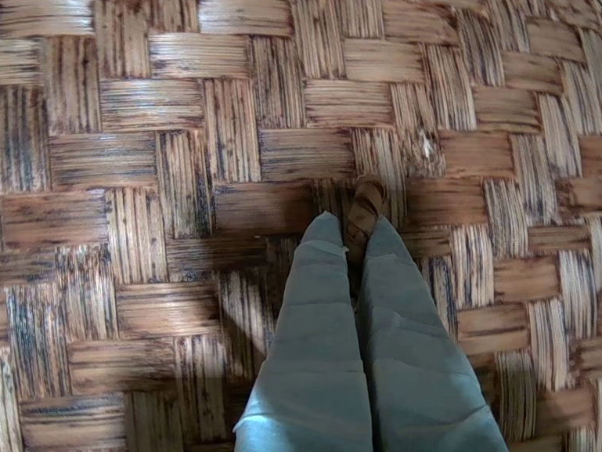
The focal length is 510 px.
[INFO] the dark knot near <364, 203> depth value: 14.2 cm
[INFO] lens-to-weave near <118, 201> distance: 13.8 cm
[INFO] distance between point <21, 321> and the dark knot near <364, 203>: 9.7 cm
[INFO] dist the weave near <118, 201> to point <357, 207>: 6.5 cm
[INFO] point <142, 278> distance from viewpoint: 13.8 cm
